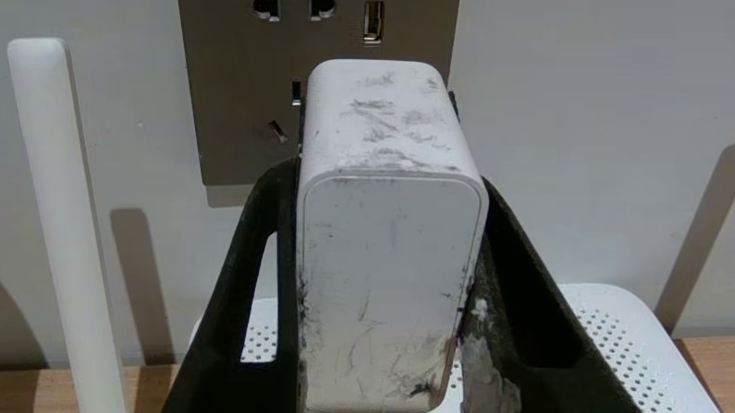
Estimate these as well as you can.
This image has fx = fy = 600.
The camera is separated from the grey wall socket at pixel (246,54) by 18.5 cm.
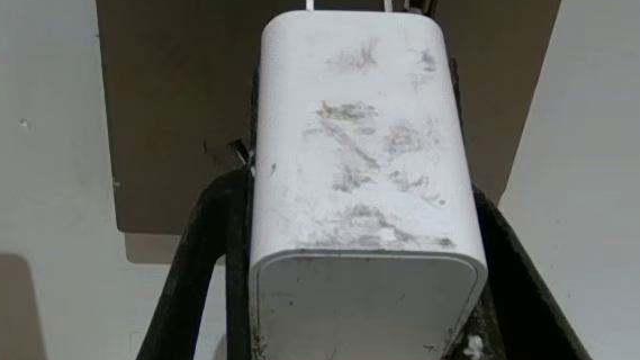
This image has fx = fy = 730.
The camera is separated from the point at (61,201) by 16.8 cm.
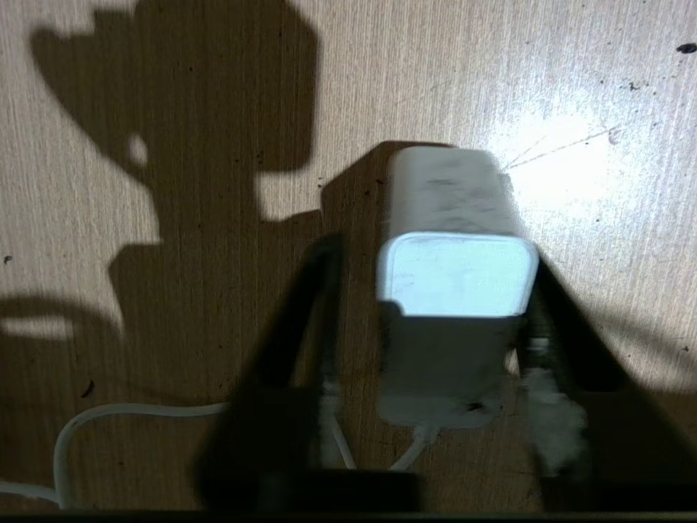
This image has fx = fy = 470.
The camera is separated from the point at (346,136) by 14.9 cm.
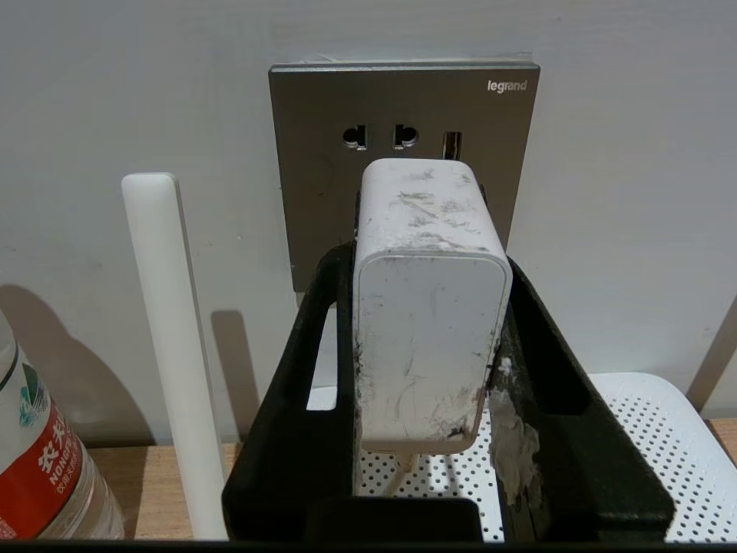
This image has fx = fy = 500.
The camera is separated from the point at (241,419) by 26.0 cm.
